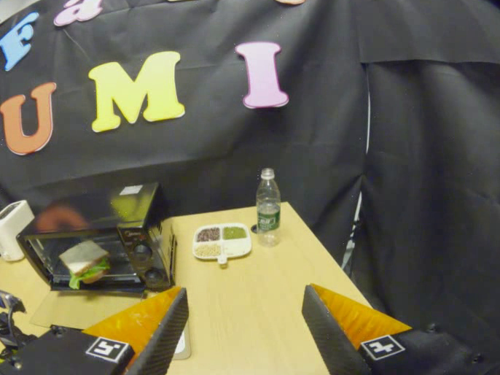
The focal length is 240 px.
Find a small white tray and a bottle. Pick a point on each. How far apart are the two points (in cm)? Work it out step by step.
Small white tray: at (235, 247), depth ≈ 59.1 cm
Bottle: at (267, 192), depth ≈ 54.5 cm
Gap across the image ≈ 17.4 cm
Depth gap = 59.1 - 54.5 = 4.6 cm
Total distance = √(gap across the image² + depth gap²) = √(17.4² + 4.6²) = 18.0 cm
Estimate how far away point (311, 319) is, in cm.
11.6
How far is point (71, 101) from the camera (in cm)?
63.0
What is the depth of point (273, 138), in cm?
78.7
